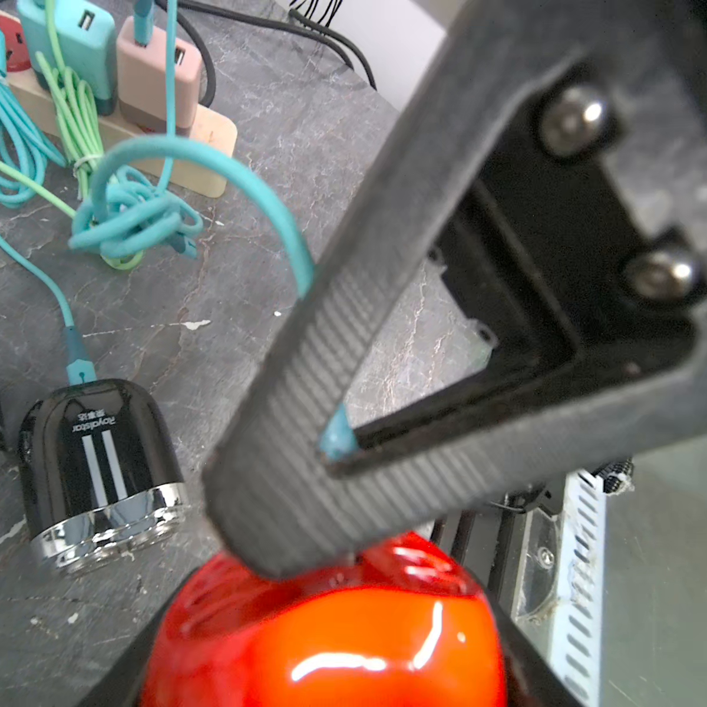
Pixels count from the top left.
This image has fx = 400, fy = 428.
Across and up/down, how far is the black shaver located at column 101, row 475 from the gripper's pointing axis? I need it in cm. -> left by 9.0 / down by 2.0
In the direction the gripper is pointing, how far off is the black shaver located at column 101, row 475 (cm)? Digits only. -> 5.6
